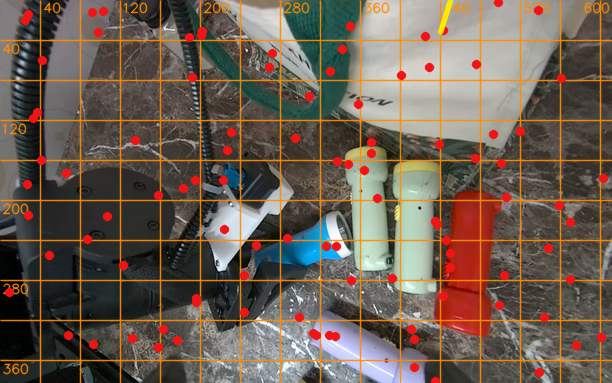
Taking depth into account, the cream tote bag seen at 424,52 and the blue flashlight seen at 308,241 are 20.3cm apart.
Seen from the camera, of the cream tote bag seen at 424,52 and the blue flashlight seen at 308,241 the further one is the blue flashlight.
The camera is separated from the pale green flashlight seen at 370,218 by 28.6cm.
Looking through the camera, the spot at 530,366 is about 24.4cm away.
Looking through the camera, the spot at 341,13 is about 11.6cm away.
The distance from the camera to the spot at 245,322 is 26.4cm.
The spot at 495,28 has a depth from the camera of 12.0cm.
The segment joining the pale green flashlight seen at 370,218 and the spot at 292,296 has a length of 13.3cm.
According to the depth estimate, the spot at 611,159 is 25.8cm from the camera.
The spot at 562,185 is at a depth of 26.7cm.
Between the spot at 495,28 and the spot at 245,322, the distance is 27.1cm.
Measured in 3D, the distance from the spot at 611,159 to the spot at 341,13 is 30.5cm.
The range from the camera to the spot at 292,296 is 33.2cm.
